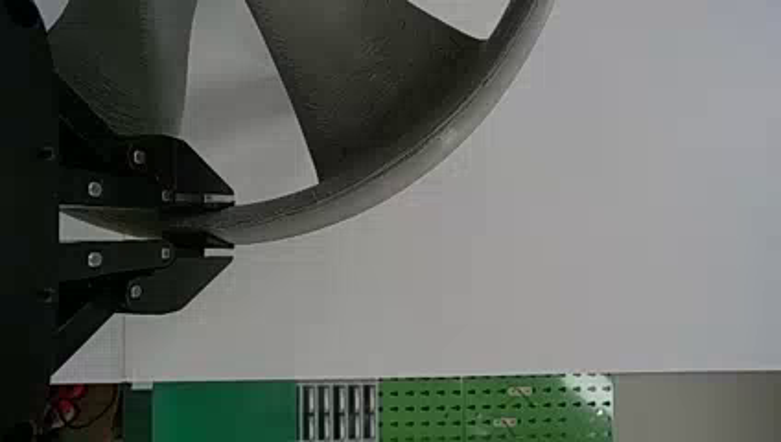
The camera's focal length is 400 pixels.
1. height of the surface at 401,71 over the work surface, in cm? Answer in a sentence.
Relative to the work surface, the height of the surface at 401,71 is 24cm.
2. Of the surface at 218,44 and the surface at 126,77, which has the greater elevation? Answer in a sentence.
Of the surface at 218,44 and the surface at 126,77, the surface at 126,77 is higher.
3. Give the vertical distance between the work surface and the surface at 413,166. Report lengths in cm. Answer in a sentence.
Measured up from the work surface, the surface at 413,166 is at 26cm.
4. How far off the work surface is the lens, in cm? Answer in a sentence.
The camera is 40cm above the work surface.
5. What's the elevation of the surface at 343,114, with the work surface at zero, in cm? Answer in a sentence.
Relative to the work surface, the height of the surface at 343,114 is 24cm.
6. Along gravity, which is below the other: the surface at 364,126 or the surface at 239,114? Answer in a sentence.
Of the surface at 364,126 and the surface at 239,114, the surface at 239,114 is lower.
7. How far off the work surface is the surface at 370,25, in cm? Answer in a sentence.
Relative to the work surface, the height of the surface at 370,25 is 24cm.
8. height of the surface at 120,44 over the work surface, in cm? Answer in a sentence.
Measured up from the work surface, the surface at 120,44 is at 24cm.
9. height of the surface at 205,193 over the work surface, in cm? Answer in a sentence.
Measured up from the work surface, the surface at 205,193 is at 26cm.
